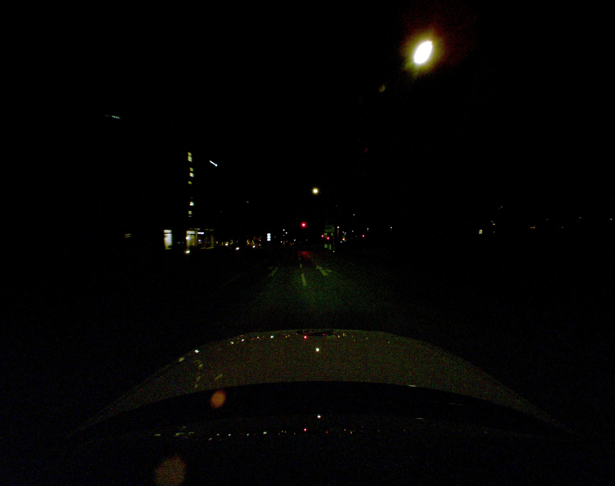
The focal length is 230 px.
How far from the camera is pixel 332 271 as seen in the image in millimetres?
11786

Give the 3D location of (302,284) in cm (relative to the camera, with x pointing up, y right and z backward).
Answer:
(-150, -31, -805)

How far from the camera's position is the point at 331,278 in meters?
9.60

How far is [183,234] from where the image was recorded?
43.2 meters

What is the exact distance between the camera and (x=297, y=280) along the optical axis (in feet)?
29.7

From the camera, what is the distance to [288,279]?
946 centimetres

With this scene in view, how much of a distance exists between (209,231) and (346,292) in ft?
169

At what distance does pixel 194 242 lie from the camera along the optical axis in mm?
46443

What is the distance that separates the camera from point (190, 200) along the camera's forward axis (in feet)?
55.9

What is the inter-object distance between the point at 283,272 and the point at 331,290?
15.9ft

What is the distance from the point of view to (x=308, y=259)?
67.6ft

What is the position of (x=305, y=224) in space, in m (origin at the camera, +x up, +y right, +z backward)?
(4.27, -1.68, -57.97)

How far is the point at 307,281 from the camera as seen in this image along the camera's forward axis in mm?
8876

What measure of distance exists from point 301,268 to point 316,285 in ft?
17.6

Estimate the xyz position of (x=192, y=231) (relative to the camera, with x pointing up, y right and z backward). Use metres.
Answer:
(1.97, -24.11, -46.65)
